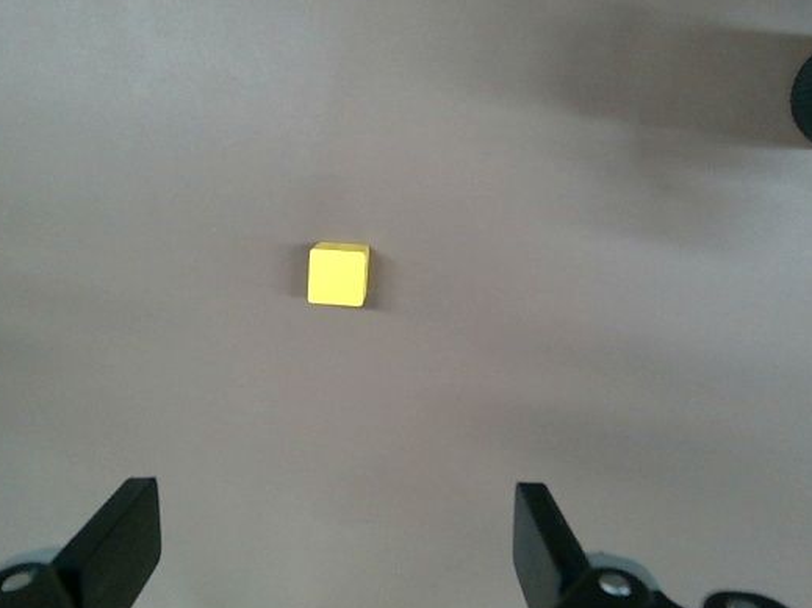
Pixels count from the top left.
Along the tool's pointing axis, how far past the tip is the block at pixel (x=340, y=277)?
37.8cm
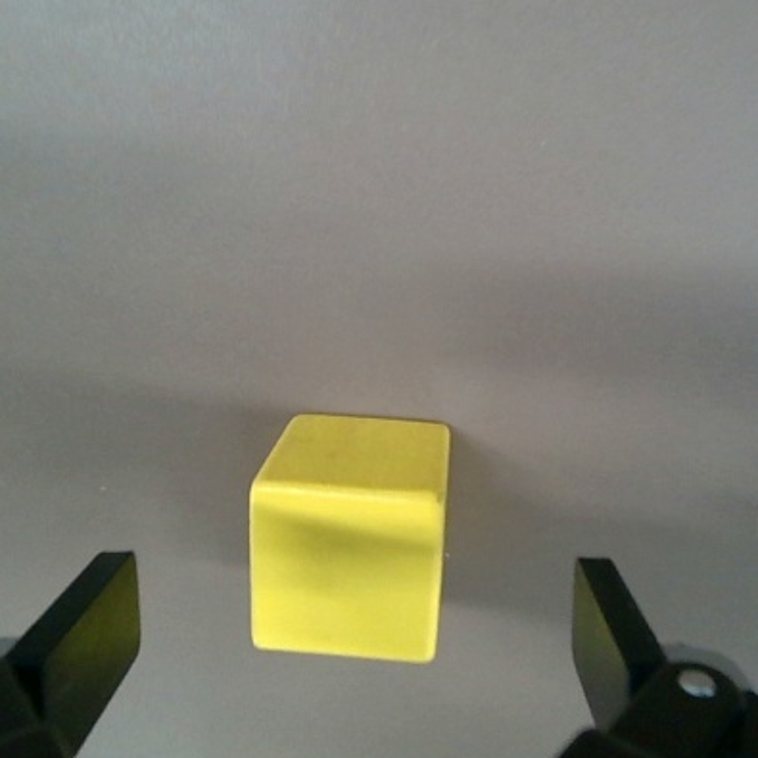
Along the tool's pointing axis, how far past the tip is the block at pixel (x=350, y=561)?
2.5cm
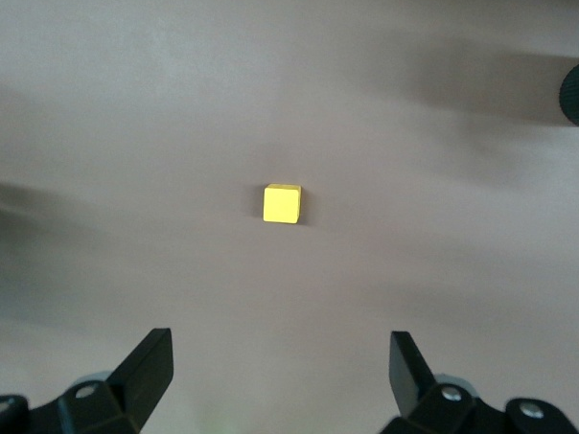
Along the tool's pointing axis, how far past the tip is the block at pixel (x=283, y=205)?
37.8cm
